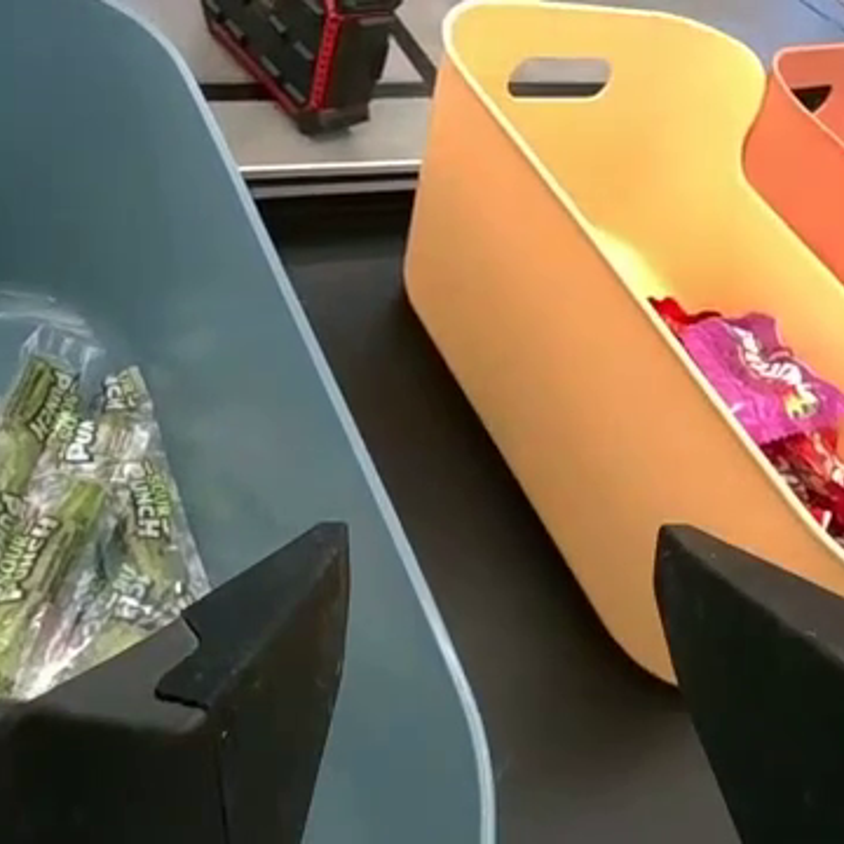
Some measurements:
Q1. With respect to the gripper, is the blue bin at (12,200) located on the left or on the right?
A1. left

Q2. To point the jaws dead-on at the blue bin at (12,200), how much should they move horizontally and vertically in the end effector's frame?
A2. left 15.1 cm, up 4.2 cm

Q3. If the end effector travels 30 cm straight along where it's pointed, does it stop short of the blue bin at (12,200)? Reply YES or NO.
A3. NO

